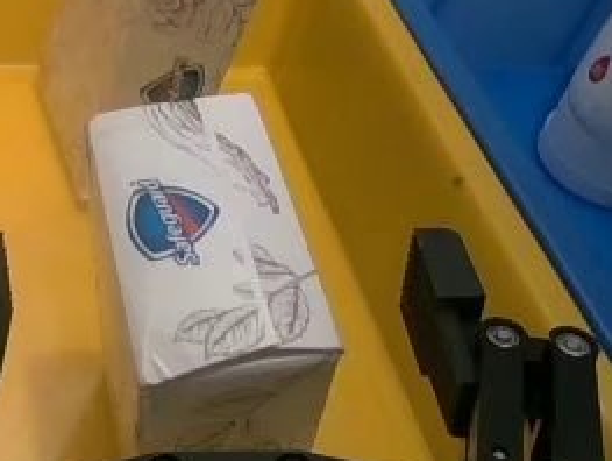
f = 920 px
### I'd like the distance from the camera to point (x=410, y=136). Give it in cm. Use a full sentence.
Measured from the camera, point (x=410, y=136) is 27.5 cm away.

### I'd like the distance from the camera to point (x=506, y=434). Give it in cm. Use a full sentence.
Measured from the camera, point (x=506, y=434) is 14.2 cm away.

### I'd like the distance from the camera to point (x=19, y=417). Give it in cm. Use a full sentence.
Measured from the camera, point (x=19, y=417) is 24.4 cm away.

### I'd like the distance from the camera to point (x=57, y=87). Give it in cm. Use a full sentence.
Measured from the camera, point (x=57, y=87) is 30.8 cm away.

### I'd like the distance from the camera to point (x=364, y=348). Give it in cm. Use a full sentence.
Measured from the camera, point (x=364, y=348) is 29.4 cm away.

